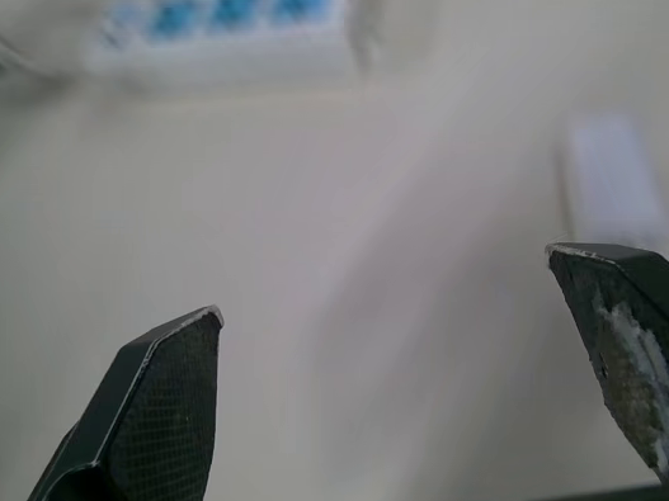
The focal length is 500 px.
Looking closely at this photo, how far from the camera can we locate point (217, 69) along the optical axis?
0.934ft

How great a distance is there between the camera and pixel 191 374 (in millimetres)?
86

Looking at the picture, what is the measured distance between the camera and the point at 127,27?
0.981 ft

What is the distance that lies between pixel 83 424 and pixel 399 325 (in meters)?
0.145

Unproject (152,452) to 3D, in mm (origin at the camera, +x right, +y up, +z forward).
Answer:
(-25, -28, 68)

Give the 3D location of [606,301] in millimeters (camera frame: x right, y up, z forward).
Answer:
(43, -8, 79)

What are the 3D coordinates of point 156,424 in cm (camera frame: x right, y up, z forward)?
(-2.5, -2.5, 7.0)

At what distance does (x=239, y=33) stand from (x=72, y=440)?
254 millimetres

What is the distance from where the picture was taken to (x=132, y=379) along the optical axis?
69 millimetres

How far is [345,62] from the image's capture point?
0.269 m

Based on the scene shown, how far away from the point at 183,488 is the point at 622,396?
6.9cm

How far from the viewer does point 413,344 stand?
0.190 meters

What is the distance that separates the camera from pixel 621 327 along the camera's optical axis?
75 millimetres

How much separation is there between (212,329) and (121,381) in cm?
3.1

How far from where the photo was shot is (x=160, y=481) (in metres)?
0.068

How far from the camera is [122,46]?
0.296 metres
